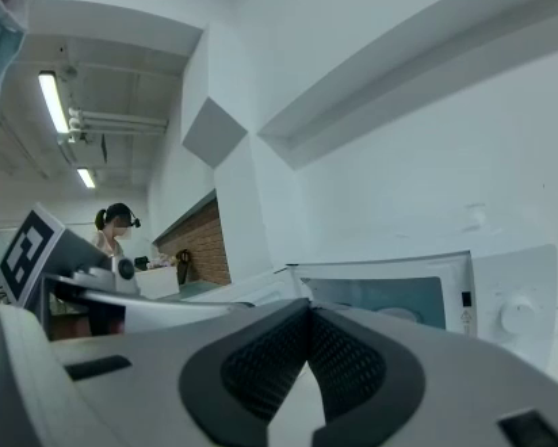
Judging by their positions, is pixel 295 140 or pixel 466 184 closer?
pixel 466 184

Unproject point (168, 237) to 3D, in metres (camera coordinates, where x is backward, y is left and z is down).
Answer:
(-3.219, 1.795, 0.256)

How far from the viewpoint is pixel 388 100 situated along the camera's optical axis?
465mm

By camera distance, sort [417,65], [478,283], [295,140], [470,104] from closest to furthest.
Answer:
[478,283]
[470,104]
[417,65]
[295,140]

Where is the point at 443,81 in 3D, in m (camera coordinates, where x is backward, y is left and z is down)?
(-0.337, -0.403, -0.347)

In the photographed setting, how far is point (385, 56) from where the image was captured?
37.6 centimetres

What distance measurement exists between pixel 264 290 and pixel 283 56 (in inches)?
27.95

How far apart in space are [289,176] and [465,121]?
60.3cm

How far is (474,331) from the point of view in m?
0.181

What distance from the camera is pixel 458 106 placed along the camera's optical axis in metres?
0.328

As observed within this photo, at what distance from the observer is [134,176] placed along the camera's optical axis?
4119 millimetres

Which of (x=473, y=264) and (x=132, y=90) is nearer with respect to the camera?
(x=473, y=264)

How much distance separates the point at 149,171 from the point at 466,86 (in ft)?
16.193

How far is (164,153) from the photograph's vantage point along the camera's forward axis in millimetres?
2518

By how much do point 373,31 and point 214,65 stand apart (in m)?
0.608

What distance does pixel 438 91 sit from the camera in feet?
1.166

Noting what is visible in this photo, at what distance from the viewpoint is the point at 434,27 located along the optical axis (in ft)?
0.860

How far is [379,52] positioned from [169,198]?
8.097 ft

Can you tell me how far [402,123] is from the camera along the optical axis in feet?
1.467

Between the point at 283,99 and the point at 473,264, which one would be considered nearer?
the point at 473,264

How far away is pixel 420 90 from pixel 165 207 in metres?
2.868

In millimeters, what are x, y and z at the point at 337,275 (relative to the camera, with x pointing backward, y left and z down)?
(-345, -100, 92)

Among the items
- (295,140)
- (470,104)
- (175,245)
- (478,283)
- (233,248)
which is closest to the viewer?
(478,283)
